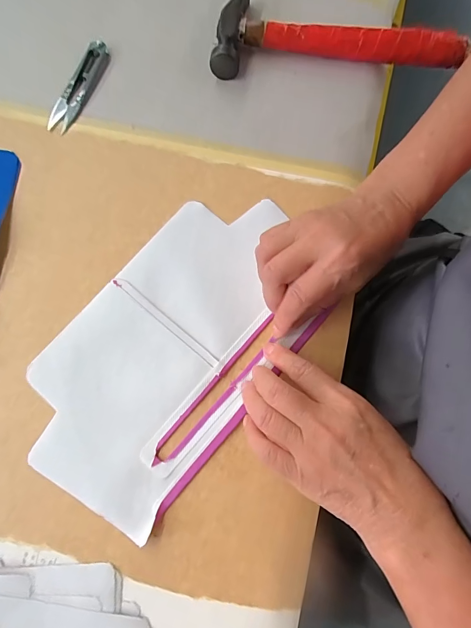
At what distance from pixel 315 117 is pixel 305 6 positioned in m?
0.16

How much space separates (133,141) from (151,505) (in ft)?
1.06

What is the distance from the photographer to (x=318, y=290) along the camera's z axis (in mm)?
255

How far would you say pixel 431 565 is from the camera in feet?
0.67

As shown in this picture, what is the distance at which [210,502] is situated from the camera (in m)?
0.28

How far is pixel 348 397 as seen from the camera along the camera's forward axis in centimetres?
24.0

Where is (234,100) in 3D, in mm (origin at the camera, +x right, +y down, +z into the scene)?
(-1, -218, 357)

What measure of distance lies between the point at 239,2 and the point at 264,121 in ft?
0.38

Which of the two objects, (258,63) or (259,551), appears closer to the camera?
(259,551)

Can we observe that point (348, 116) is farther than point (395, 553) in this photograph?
Yes

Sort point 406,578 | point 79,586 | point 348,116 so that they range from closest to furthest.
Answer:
point 406,578
point 79,586
point 348,116

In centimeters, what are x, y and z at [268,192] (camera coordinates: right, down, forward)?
(3.1, -11.4, 32.9)

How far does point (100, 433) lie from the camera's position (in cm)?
28.4

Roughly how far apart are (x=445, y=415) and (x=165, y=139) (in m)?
0.33

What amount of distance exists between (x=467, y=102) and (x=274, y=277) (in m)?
0.20

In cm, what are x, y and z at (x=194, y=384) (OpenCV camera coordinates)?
(-3.5, 5.9, 29.6)

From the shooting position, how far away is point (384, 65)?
1.151ft

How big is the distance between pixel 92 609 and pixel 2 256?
29.7 cm

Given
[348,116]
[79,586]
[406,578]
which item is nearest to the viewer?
[406,578]

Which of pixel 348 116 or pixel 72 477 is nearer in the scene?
pixel 72 477

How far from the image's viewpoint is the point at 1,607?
0.26 meters

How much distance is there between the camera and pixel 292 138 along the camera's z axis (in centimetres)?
35.3

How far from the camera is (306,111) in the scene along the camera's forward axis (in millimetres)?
344
